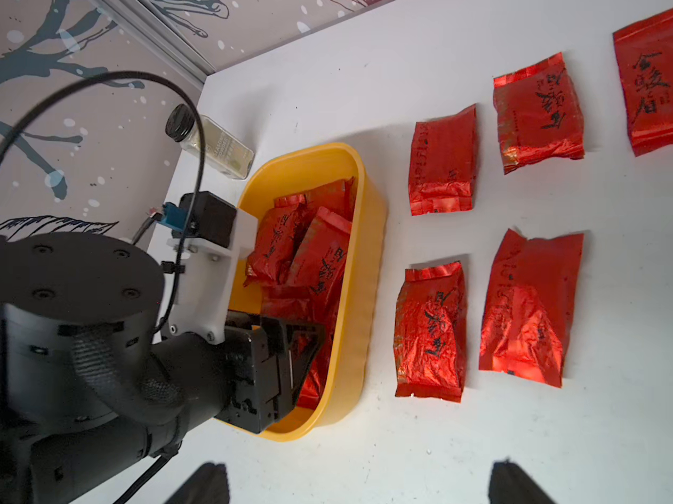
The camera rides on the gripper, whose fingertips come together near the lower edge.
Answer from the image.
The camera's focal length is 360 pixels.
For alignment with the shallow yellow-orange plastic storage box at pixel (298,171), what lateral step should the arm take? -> left 6.3 centimetres
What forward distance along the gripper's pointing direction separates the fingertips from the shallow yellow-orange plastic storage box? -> 32.4 centimetres
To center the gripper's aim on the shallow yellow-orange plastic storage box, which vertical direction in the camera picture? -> up
